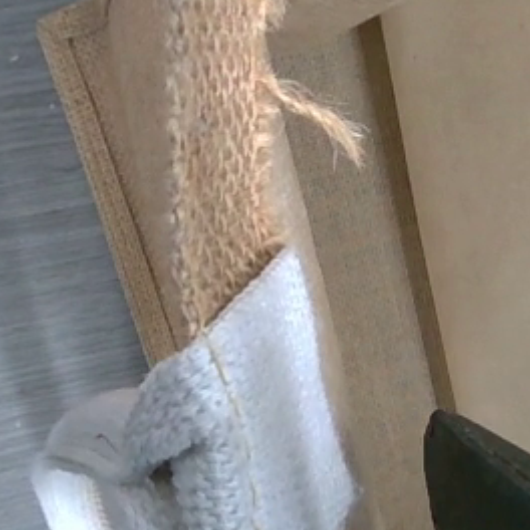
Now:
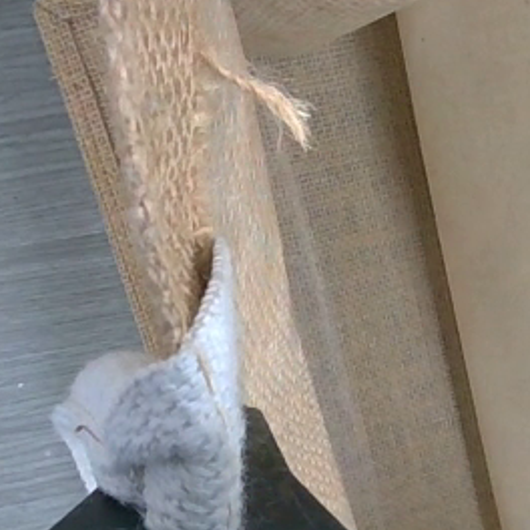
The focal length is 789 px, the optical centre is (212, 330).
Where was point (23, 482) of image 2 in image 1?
out of view
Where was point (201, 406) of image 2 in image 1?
moved
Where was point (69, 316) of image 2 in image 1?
[35, 289]
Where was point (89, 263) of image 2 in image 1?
[53, 238]
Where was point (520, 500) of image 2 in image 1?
hidden
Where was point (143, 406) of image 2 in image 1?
moved
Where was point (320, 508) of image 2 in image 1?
on the gripper
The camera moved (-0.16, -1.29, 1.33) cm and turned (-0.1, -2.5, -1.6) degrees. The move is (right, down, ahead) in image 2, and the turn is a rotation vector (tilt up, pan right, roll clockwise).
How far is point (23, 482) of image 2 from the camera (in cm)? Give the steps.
Match in image 1: out of view, so can't triangulate
Depth by eye ≈ 31.5 cm
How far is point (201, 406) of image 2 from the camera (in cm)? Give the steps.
Match in image 1: it moved, so can't triangulate
Depth by eye ≈ 8.2 cm
